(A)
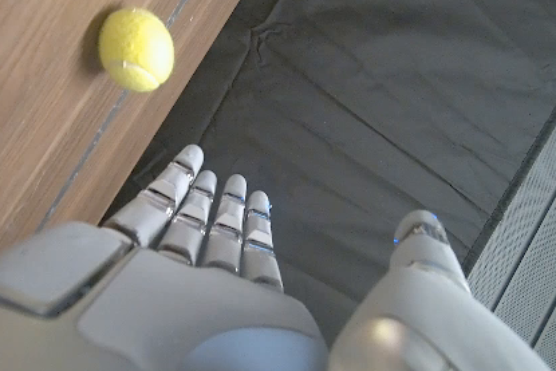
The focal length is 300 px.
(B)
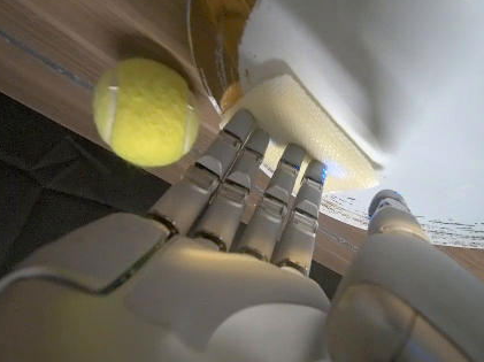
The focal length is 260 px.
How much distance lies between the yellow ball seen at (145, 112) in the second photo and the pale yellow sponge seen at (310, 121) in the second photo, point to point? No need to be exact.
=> 90 millimeters
